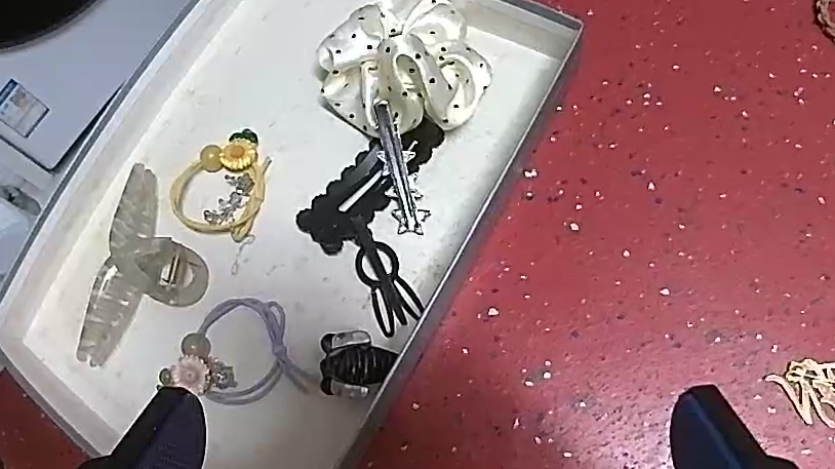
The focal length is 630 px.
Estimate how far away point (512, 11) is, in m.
0.304
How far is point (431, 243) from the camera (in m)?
0.291
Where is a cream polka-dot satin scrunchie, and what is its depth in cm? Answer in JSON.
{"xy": [402, 53], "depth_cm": 26.3}
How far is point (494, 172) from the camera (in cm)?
29.9
